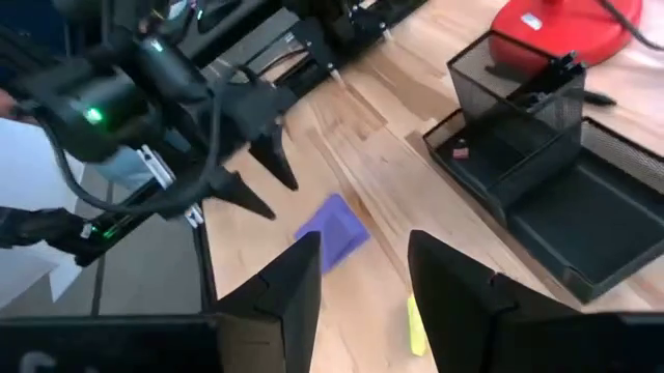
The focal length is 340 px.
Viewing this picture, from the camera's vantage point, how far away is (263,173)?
0.53 metres

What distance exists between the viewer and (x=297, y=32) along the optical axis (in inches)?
25.08

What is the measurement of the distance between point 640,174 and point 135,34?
0.42 m

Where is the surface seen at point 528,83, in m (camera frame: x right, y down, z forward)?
(0.149, -0.081, 0.262)

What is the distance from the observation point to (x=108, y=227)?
0.64m

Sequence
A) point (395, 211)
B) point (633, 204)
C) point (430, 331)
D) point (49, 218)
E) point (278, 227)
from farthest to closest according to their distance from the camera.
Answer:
point (49, 218), point (278, 227), point (395, 211), point (633, 204), point (430, 331)

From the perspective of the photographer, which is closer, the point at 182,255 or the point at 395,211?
the point at 395,211

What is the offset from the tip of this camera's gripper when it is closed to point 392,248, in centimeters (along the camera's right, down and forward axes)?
(4.7, 4.7, 24.7)

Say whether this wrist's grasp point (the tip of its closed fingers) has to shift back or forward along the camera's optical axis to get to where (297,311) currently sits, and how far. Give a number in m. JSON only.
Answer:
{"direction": "back", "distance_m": 0.041}

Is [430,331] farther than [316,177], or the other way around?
[316,177]

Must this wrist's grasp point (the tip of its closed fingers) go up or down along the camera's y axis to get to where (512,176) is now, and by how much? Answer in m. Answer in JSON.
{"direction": "up", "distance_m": 0.027}

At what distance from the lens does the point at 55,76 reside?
0.25m

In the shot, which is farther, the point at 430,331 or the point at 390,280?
the point at 390,280

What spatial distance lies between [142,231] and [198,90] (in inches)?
18.22

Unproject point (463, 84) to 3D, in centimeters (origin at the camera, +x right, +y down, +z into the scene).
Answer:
(11.8, -9.6, 31.7)

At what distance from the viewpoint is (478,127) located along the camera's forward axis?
353 millimetres

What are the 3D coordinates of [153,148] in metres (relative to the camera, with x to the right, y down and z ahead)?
(-0.301, -0.061, 0.543)

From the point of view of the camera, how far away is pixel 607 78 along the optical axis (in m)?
0.34

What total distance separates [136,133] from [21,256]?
2.97 metres

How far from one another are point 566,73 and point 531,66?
0.05m

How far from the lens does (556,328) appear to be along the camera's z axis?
0.04 m

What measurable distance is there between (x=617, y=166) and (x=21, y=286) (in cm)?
347.1

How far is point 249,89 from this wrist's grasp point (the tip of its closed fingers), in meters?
0.24

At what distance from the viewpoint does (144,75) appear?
286 millimetres

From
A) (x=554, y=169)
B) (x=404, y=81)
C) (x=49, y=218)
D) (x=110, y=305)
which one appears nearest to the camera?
(x=554, y=169)

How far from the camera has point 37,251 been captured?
2.38 metres

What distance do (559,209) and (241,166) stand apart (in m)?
0.46
